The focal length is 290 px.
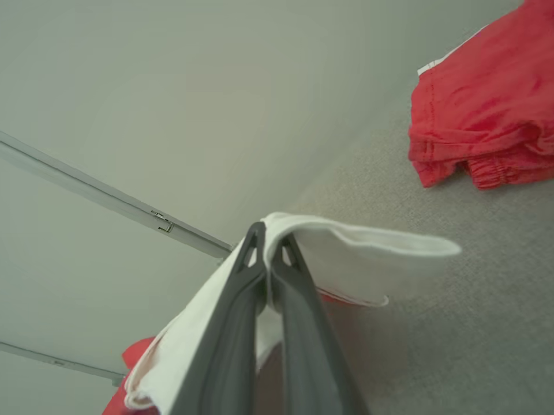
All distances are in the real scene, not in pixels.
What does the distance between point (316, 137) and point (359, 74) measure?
6.03 inches

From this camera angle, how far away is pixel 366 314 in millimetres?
230

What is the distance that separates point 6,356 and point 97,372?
30.2 centimetres

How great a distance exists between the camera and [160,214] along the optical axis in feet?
2.309

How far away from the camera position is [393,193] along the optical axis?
26.8cm

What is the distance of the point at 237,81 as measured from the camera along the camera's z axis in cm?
56.4

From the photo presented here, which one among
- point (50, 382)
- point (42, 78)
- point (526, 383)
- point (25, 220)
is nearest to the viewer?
point (526, 383)

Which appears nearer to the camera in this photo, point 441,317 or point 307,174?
point 441,317

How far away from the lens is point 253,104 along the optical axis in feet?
1.946

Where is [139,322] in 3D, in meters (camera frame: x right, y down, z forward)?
(-0.455, 0.382, 0.918)

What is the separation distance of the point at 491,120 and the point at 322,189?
202mm

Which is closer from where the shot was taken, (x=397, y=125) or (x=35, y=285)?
(x=397, y=125)

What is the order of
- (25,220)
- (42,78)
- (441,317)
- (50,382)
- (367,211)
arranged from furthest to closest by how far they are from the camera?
(50,382)
(25,220)
(42,78)
(367,211)
(441,317)

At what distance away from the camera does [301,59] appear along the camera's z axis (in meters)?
0.556

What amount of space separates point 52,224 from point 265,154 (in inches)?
21.89

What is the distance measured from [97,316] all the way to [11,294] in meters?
0.245

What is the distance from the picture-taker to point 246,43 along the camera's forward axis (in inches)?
20.80

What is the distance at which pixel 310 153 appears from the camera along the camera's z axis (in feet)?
2.224

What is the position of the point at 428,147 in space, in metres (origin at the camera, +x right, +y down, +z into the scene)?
(0.108, -0.043, 0.208)

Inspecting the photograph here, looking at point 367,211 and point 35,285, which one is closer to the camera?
point 367,211

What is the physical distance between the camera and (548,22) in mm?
190

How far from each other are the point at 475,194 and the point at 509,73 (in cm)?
8.4

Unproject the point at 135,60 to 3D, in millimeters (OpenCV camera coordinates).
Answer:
(-267, -279, 517)
